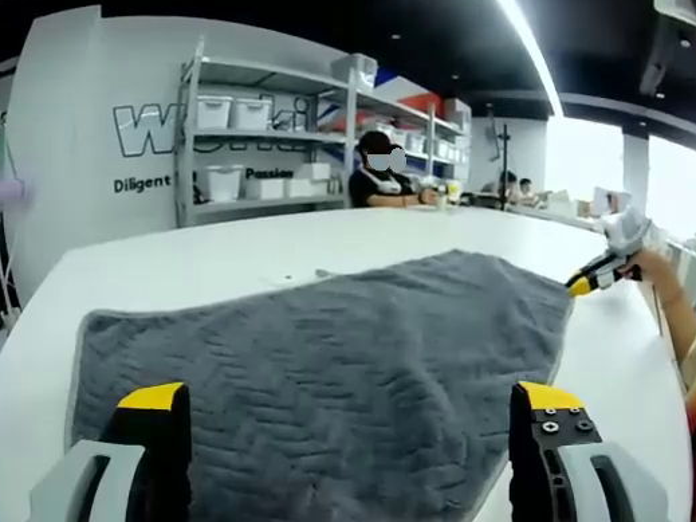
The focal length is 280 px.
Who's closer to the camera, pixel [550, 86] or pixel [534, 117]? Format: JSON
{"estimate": "pixel [550, 86]"}
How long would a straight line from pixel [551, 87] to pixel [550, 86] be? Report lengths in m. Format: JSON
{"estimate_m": 0.07}
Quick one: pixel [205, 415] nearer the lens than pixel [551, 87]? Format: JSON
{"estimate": true}
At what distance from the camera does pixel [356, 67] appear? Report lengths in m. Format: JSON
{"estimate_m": 2.46}
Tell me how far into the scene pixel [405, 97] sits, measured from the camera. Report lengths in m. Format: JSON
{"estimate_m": 4.03}
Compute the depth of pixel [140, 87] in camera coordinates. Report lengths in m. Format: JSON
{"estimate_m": 1.59}
